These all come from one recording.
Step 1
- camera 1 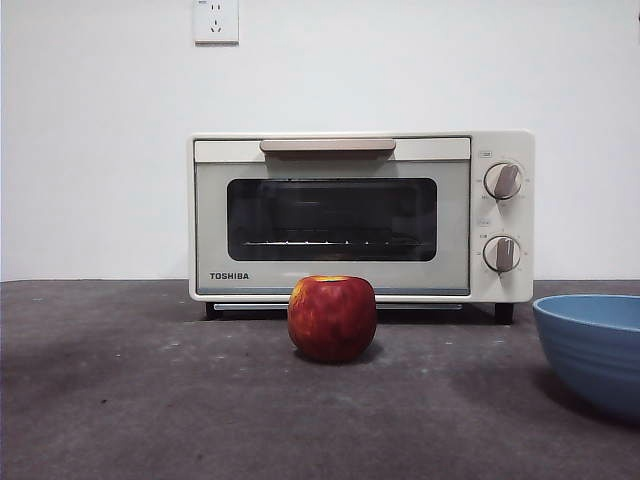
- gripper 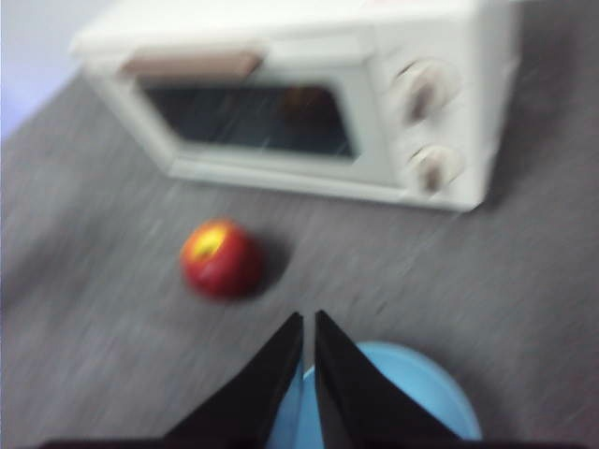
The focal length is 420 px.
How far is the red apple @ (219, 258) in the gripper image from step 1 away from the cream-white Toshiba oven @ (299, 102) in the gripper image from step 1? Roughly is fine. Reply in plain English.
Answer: They're about 6 inches apart.
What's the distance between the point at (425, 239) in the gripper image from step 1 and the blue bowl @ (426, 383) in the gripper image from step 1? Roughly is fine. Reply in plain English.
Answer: Close to 6 inches.
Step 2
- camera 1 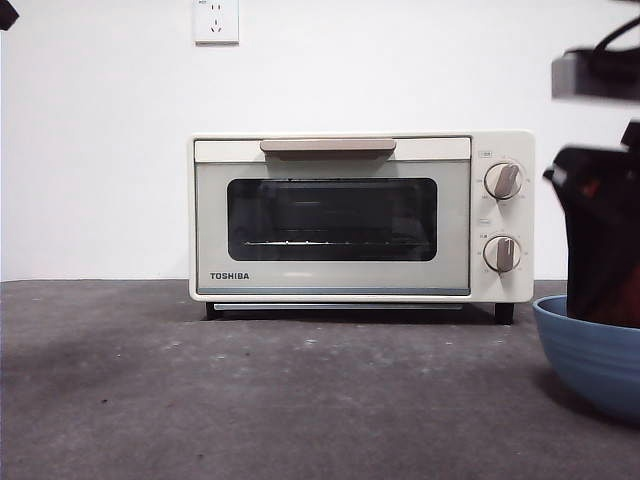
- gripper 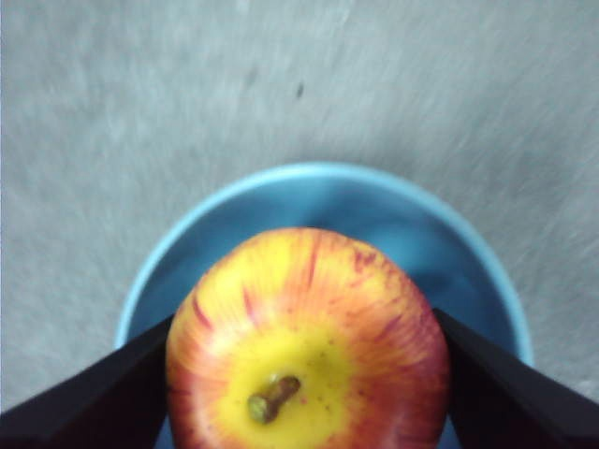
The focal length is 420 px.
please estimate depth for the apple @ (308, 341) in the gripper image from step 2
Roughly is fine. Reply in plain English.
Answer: Roughly 3 inches.
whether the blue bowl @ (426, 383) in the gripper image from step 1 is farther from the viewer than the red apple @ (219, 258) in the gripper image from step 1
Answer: no
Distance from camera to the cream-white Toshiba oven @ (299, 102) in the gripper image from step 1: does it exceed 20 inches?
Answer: no
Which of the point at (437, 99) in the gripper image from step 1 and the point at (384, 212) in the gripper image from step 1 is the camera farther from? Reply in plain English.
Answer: The point at (384, 212) in the gripper image from step 1, I'd say.
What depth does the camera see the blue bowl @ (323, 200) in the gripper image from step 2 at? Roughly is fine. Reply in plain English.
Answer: Roughly 6 inches.
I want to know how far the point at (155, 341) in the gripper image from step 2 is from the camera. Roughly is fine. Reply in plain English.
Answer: Close to 4 inches.
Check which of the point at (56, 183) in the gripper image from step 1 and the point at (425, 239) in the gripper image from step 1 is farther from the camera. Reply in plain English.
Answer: Looks like the point at (56, 183) in the gripper image from step 1.
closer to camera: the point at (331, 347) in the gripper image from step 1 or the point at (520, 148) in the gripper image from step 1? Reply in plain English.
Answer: The point at (331, 347) in the gripper image from step 1 is closer to the camera.
